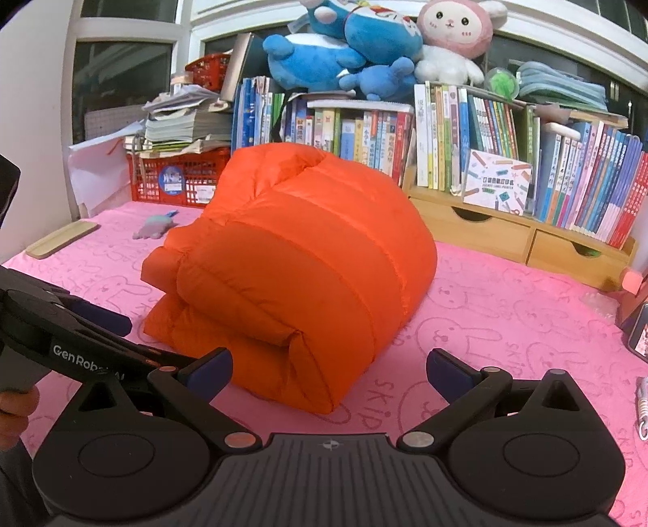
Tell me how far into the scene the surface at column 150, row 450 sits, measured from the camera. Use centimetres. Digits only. 4.6
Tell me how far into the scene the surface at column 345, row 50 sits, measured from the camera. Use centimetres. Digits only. 44.9
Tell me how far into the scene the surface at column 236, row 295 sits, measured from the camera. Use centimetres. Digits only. 18.3
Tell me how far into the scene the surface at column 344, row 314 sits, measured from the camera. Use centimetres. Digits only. 18.5
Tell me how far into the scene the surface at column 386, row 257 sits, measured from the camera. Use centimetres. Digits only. 23.9
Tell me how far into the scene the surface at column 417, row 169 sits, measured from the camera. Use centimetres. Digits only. 54.0
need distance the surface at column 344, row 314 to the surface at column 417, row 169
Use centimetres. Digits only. 45.2
